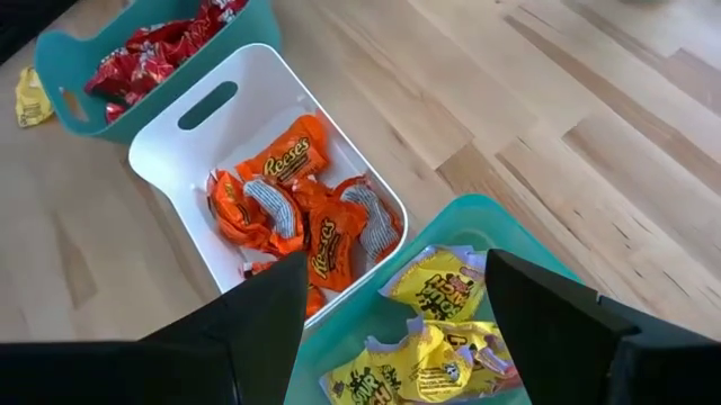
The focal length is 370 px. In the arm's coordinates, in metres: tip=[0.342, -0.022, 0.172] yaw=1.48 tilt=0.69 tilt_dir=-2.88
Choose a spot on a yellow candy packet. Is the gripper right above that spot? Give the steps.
Yellow candy packet: pixel (439, 282)
Where the gripper would land: (441, 289)
Gap right in the image ≈ 0.000 m
Gap up in the image ≈ 0.004 m
Image right, in the arm's axes = (cos(yaw), sin(yaw)) = (cos(1.48), sin(1.48)) = (0.091, 0.996)
Image up, in the arm's axes = (-sin(yaw), cos(yaw)) = (-0.996, 0.091)
Move = gap right × image right + gap up × image up = 0.000 × (0.091, 0.996) + 0.004 × (-0.996, 0.091) = (-0.004, 0.000) m
New position = tip + move = (0.342, -0.022) + (-0.004, 0.000) = (0.338, -0.022) m
Length of the move = √((-0.004)² + 0.000²) = 0.004 m
Lined up (within 0.02 m)? 0.004 < 0.02, so yes
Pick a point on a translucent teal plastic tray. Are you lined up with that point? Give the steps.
Translucent teal plastic tray: pixel (474, 223)
Where the gripper would land: (441, 289)
Gap right in the image ≈ 0.025 m
Gap up in the image ≈ 0.046 m
Image right, in the arm's axes = (cos(yaw), sin(yaw)) = (cos(1.48), sin(1.48)) = (0.091, 0.996)
Image up, in the arm's axes = (-sin(yaw), cos(yaw)) = (-0.996, 0.091)
Move = gap right × image right + gap up × image up = 0.025 × (0.091, 0.996) + 0.046 × (-0.996, 0.091) = (-0.044, 0.029) m
New position = tip + move = (0.342, -0.022) + (-0.044, 0.029) = (0.298, 0.007) m
Length of the move = √((-0.044)² + 0.029²) = 0.053 m
Lined up (within 0.02 m)? 0.053 ≥ 0.02, so no
